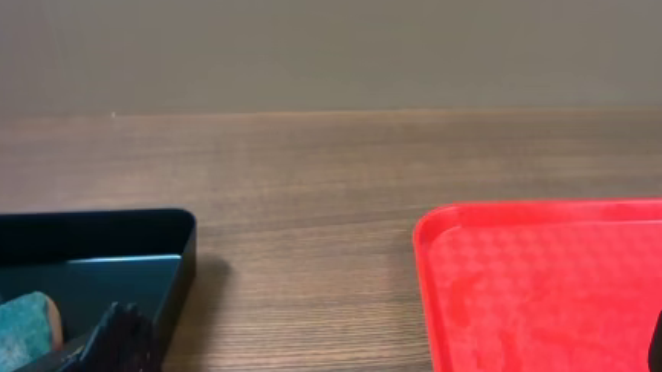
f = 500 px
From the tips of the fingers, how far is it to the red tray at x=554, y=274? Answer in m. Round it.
approx. 0.29 meters
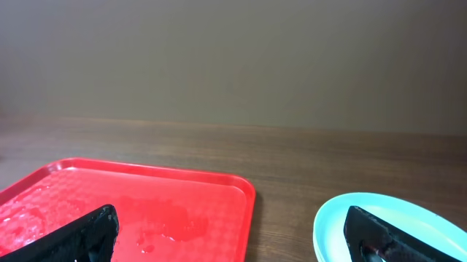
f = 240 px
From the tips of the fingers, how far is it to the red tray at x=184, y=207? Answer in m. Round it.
approx. 0.29 meters
